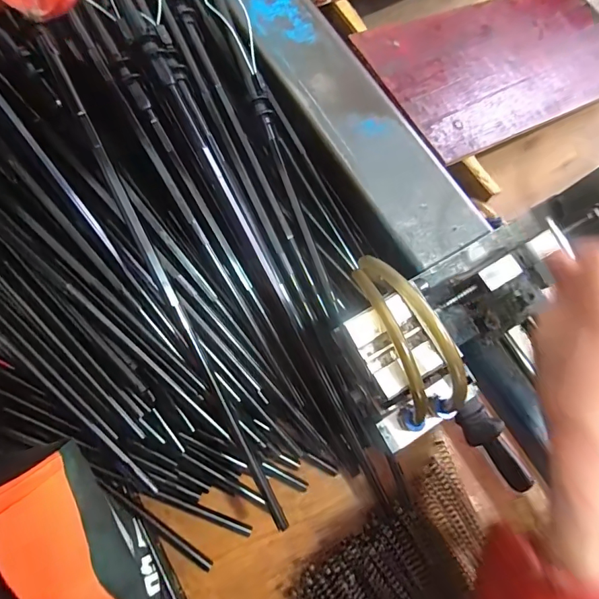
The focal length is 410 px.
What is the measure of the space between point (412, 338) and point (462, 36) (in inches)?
15.11

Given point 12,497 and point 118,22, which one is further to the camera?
point 118,22

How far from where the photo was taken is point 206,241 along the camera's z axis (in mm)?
371

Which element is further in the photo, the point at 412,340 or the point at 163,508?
the point at 163,508

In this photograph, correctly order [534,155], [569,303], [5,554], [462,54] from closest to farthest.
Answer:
[5,554]
[569,303]
[462,54]
[534,155]

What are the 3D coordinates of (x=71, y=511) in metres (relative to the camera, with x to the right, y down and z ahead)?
(-0.126, 0.115, 0.237)

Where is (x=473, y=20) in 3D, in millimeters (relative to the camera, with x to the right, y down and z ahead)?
(201, -325, 454)

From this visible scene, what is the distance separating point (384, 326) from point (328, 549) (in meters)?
0.236

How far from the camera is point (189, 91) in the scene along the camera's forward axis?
1.155 ft

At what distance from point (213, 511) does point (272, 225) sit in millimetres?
259

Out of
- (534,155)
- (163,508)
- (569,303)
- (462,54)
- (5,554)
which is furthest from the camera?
(534,155)

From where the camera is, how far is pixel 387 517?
14.41 inches

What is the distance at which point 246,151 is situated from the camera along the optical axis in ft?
1.232

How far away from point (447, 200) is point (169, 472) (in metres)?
0.340

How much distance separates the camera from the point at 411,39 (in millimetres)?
420

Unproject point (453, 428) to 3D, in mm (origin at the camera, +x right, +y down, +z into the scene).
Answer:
(147, 119, 410)

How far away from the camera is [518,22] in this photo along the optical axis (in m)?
0.472

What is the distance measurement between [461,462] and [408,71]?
0.384 m

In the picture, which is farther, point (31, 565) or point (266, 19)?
point (266, 19)

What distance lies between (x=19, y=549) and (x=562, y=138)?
61.9 cm

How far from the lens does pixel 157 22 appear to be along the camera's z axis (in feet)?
1.112

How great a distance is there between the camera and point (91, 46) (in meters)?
0.316

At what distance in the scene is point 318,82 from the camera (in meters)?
0.377
